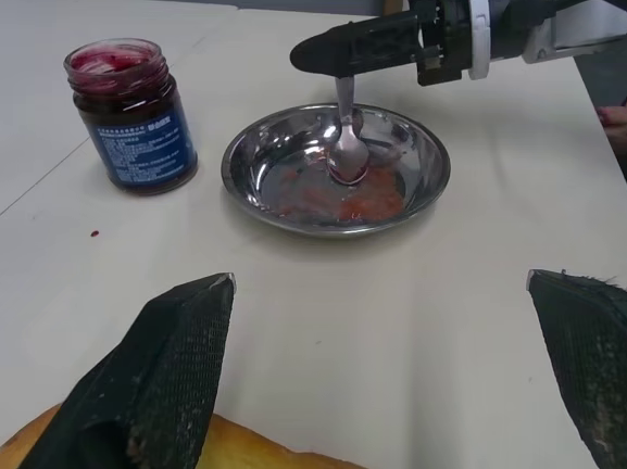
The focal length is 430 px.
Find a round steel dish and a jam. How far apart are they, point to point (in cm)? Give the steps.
Round steel dish: pixel (276, 177), depth ≈ 28.2 cm
Jam: pixel (126, 99), depth ≈ 23.0 cm
Offset across the image ≈ 8.0 cm
Depth offset = 28.2 − 23.0 = 5.2 cm
Total distance = √(offset across the image² + depth offset²) = √(8.0² + 5.2²) = 9.5 cm
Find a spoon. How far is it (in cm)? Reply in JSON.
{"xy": [349, 155], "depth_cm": 28.4}
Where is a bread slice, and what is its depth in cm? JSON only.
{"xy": [245, 468], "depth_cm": 14.2}
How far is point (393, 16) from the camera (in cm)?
23.9
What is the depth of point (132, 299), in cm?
21.7
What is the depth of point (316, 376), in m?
0.186
